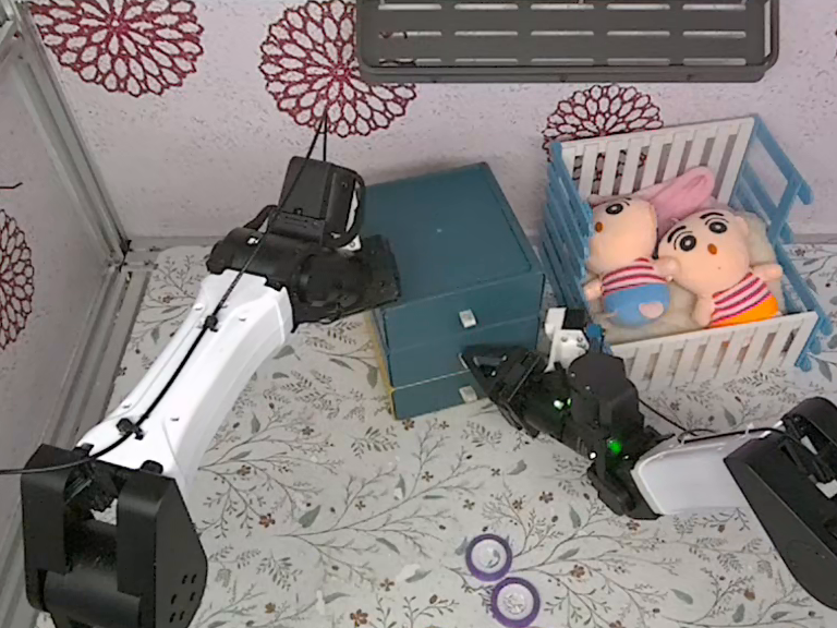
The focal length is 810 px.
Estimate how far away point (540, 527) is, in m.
0.95
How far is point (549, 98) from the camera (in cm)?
111.0
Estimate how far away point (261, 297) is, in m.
0.59
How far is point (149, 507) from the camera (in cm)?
46.6
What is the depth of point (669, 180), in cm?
113.6
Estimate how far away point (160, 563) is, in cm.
47.7
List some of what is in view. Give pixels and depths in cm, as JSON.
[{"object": "plush doll orange striped shirt", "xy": [708, 253], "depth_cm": 102.2}, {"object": "plush doll blue striped shirt", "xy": [638, 296], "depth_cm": 103.1}]
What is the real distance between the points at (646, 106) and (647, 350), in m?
0.36
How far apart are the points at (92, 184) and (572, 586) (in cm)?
86.3
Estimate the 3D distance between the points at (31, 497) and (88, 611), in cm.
8.0
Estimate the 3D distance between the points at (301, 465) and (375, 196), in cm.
34.2
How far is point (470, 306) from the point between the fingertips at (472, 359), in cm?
7.2
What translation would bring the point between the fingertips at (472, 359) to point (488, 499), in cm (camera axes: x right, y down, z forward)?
2.0, 16.9, 1.4
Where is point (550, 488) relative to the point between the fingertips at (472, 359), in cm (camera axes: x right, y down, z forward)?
9.5, 15.7, 1.9
